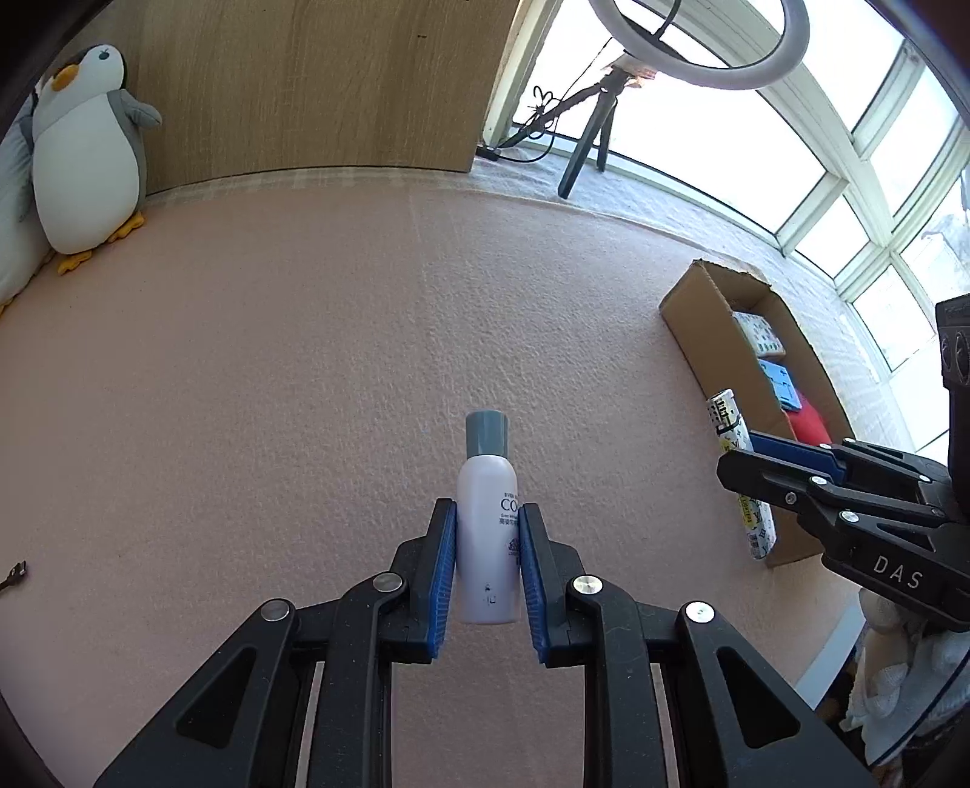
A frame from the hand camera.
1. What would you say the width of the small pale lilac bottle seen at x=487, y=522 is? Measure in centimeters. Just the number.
1.9
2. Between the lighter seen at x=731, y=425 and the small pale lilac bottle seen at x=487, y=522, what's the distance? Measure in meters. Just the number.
0.108
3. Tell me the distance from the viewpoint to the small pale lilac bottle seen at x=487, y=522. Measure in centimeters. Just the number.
10.7
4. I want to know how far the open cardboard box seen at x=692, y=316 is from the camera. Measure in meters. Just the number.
0.271
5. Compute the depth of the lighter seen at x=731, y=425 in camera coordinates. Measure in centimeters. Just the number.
13.2
